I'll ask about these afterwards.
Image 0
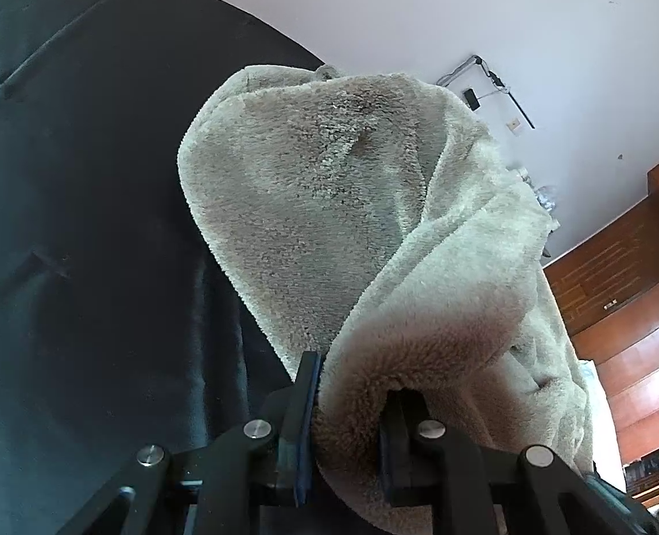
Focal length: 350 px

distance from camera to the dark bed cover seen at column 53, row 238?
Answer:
12.1 centimetres
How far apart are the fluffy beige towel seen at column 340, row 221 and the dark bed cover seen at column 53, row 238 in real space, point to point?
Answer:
13.5 centimetres
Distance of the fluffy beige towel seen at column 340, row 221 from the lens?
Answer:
16.3 centimetres
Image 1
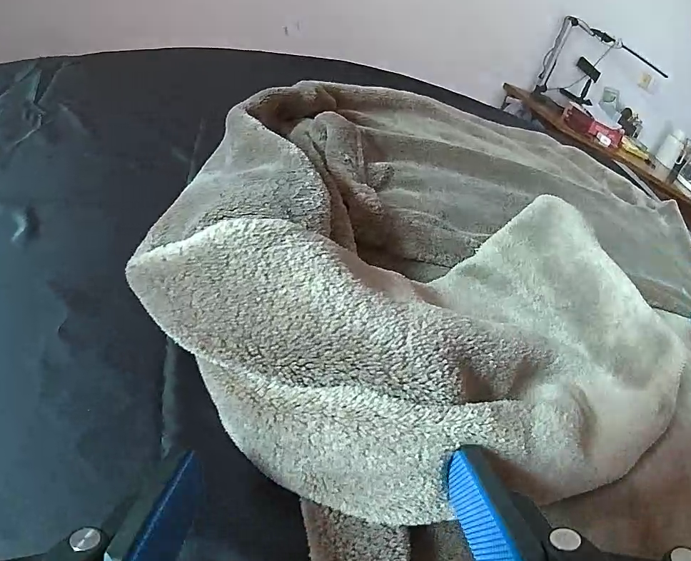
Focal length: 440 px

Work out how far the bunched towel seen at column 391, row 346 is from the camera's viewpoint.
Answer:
11.7 centimetres
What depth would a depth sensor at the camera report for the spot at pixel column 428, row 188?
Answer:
26.8 centimetres
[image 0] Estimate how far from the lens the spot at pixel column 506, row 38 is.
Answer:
135.4 centimetres
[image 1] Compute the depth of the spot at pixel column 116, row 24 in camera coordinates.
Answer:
118.2 centimetres
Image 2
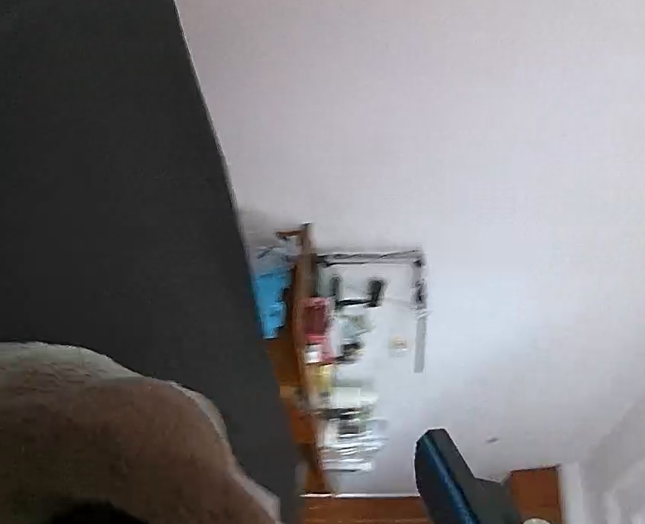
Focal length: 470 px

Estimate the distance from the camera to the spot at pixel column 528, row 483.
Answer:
329.3 centimetres
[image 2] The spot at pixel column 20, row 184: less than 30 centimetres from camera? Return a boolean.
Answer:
true
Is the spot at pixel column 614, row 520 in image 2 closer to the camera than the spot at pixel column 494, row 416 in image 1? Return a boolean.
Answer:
false
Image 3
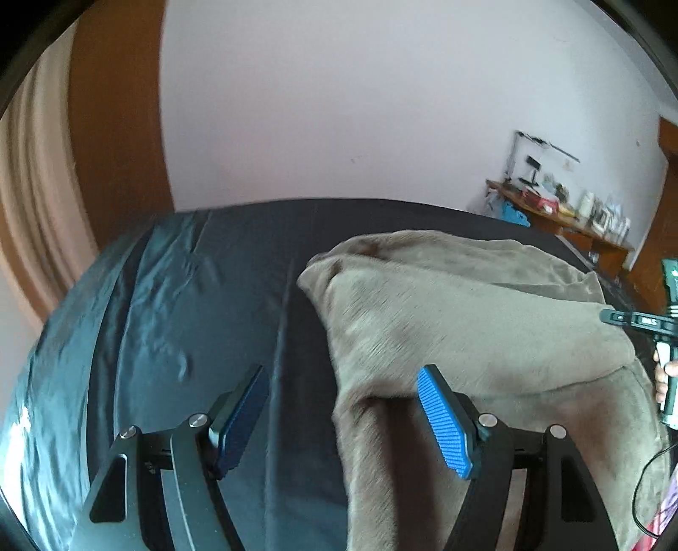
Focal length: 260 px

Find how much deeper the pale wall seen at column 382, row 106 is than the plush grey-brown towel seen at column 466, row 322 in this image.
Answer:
91.8 centimetres
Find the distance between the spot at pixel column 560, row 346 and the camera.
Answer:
19.7 centimetres
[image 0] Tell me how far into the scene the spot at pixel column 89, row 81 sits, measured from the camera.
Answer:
17.1 centimetres
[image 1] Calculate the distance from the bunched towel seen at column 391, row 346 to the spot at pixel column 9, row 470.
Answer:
13.1 centimetres
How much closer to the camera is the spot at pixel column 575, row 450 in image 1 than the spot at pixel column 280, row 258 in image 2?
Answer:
150.8 centimetres
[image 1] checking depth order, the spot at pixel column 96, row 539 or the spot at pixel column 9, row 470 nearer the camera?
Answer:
the spot at pixel column 96, row 539
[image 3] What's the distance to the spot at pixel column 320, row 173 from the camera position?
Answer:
139.8 centimetres
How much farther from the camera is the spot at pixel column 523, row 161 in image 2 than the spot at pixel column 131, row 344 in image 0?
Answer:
130.9 centimetres
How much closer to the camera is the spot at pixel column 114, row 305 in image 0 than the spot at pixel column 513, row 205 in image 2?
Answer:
143.7 centimetres
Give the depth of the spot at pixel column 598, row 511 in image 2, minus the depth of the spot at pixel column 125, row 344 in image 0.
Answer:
269.8 centimetres
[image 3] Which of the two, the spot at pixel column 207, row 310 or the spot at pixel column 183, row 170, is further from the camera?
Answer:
the spot at pixel column 183, row 170
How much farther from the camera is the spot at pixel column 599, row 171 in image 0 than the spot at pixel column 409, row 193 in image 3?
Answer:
86.7 centimetres
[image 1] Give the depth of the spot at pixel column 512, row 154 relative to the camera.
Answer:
38.0 centimetres
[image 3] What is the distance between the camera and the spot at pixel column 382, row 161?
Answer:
135.4 centimetres
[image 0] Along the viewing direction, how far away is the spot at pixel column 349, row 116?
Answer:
16.0 centimetres
